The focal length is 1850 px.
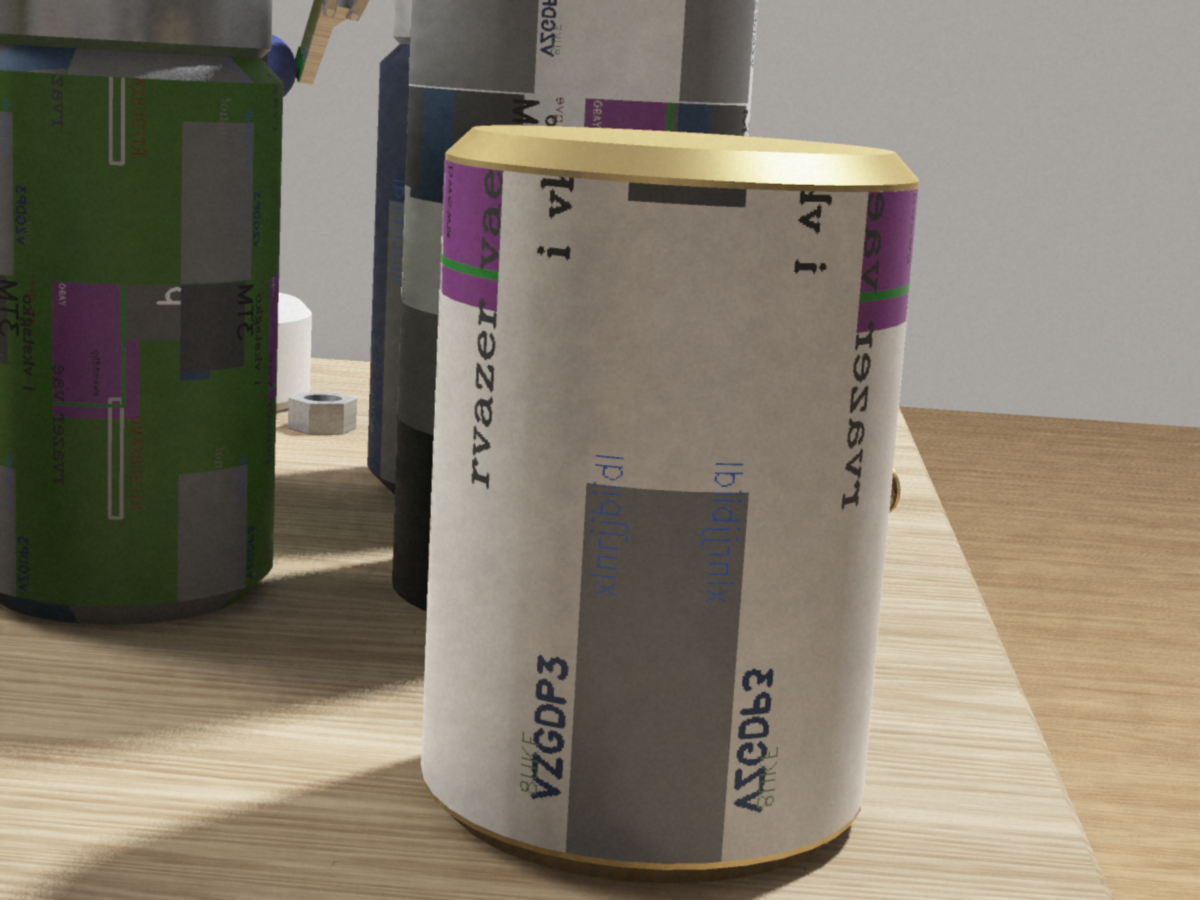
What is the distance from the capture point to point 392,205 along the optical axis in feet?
1.62

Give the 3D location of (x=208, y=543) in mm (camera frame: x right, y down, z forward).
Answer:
(-82, 20, 388)

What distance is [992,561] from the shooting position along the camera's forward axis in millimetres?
3323

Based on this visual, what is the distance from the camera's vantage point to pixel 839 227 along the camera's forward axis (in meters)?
0.26

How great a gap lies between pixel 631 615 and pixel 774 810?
0.04 meters

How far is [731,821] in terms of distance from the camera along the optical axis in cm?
27.6

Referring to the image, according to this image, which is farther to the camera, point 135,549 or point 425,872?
point 135,549

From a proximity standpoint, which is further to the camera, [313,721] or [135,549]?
[135,549]

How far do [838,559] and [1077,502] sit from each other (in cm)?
369.5

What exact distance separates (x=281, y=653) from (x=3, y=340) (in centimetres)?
8.5

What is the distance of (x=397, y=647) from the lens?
38.4 centimetres

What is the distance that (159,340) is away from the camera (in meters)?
0.37

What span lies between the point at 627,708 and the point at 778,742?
24 mm

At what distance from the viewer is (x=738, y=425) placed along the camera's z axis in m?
0.26

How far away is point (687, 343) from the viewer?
25.9cm

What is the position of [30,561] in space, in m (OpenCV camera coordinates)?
(-0.117, 0.023, 0.380)

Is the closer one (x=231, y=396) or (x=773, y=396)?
(x=773, y=396)
